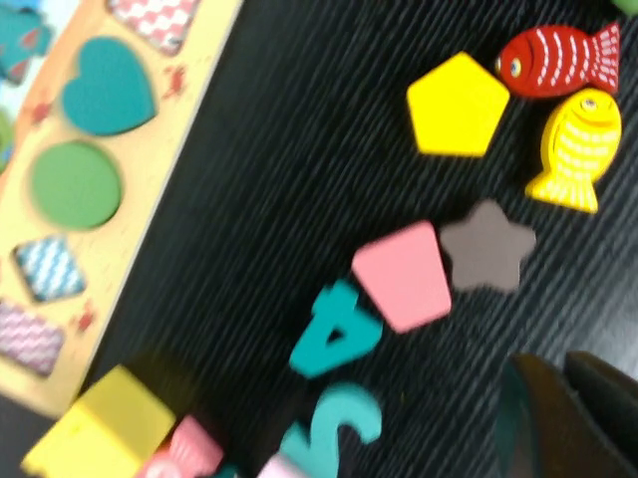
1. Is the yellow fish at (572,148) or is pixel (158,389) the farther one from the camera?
pixel (158,389)
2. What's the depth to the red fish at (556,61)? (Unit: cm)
20.6 cm
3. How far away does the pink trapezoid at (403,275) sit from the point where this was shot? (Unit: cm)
22.5 cm
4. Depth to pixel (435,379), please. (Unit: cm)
23.7 cm
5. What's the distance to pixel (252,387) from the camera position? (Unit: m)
0.246 m
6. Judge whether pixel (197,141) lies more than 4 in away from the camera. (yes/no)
yes
